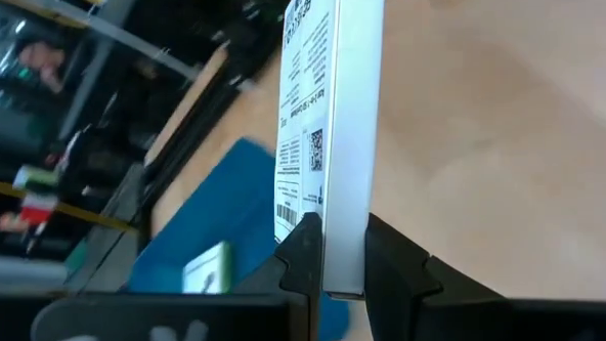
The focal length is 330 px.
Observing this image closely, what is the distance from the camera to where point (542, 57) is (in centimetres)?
20.4

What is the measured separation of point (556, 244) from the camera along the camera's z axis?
6.68 inches

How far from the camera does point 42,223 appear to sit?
6.814 feet

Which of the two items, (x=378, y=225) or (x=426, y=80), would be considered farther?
(x=426, y=80)

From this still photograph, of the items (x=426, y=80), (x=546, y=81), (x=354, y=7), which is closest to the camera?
(x=354, y=7)

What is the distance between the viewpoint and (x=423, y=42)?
275 millimetres

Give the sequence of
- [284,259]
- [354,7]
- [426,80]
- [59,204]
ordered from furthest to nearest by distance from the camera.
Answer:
[59,204]
[426,80]
[354,7]
[284,259]

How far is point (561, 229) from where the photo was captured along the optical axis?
0.559 feet

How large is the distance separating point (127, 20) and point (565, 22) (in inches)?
29.86

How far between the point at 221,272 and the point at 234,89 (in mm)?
264

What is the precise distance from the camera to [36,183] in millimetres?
1895

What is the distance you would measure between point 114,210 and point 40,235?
1.69 metres

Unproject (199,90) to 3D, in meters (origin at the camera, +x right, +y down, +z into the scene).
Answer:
(-0.186, -0.143, 0.594)

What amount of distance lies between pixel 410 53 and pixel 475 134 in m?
0.10

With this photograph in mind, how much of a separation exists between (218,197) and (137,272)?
0.527 feet

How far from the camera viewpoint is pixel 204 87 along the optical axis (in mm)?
579

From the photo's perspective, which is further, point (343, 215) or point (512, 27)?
point (512, 27)

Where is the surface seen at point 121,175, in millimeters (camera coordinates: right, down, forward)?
(-2076, 59, 3758)

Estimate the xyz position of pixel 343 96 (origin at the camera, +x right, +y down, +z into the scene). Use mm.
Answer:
(11, -21, 93)

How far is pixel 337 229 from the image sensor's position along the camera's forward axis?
3.57 inches

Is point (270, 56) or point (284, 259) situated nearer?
point (284, 259)

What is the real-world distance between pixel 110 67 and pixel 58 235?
167.62 inches

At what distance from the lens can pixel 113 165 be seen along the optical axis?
3.66 meters
